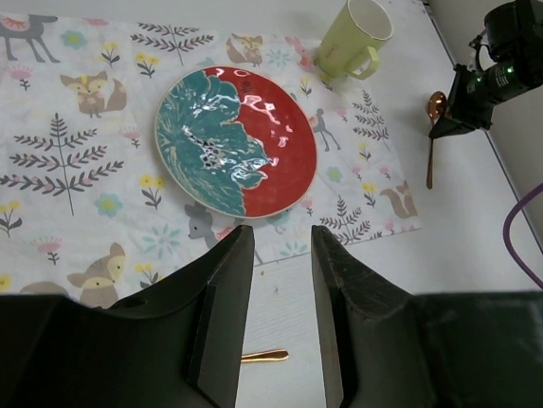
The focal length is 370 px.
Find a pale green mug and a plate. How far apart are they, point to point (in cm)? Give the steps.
Pale green mug: pixel (362, 28), depth: about 51.6 cm
Plate: pixel (233, 136), depth: about 48.4 cm
Offset across the image: about 23.3 cm
Depth offset = 51.6 - 48.4 = 3.2 cm
Distance = sqrt(offset across the image^2 + depth offset^2) = sqrt(23.3^2 + 3.2^2) = 23.5 cm
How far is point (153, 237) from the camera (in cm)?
40.3
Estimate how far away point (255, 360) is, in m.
0.406
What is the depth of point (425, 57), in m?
0.766
